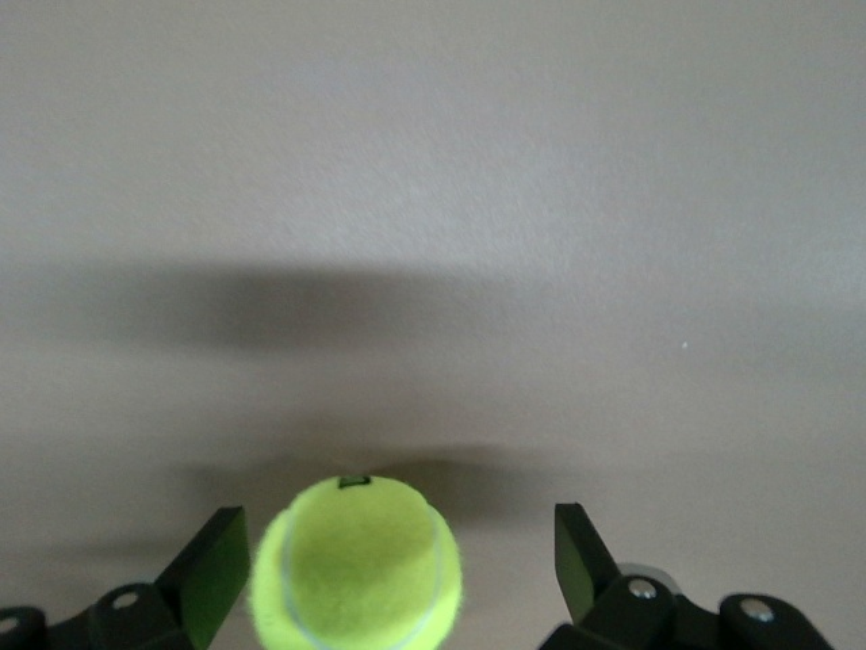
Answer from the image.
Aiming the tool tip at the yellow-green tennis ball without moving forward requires 0.013 m left and 0.011 m down.
